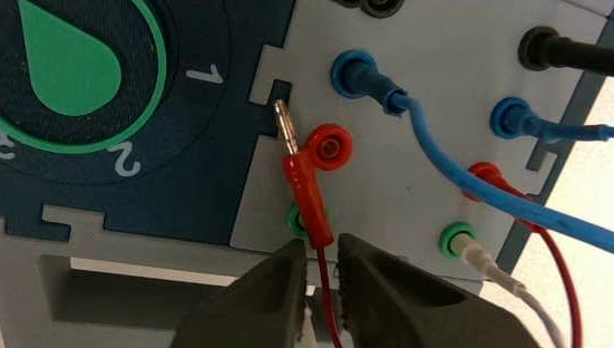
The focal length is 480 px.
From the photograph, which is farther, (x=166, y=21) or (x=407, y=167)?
(x=407, y=167)

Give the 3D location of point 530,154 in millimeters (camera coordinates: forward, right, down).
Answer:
(162, 76, -7)

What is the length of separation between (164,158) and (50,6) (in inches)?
1.94

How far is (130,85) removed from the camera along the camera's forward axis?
102 mm

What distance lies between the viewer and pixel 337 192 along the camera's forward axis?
5.81 inches

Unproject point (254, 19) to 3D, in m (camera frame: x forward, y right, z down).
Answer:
(0.123, -0.014, -0.040)

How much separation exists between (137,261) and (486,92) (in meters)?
0.118

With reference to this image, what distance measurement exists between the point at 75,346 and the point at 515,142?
0.155 meters

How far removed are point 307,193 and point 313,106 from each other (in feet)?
0.082

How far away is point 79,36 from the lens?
9.5cm

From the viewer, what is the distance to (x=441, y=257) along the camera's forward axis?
0.552 feet

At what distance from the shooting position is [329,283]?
0.154 metres

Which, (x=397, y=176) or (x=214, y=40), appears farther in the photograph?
(x=397, y=176)

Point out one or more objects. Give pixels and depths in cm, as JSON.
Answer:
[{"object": "green-outlined knob", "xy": [66, 57], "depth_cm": 9.6}]

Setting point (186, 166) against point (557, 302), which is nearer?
point (186, 166)

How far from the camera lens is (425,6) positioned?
0.133 metres

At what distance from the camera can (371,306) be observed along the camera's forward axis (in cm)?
10.4

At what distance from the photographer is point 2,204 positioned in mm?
123
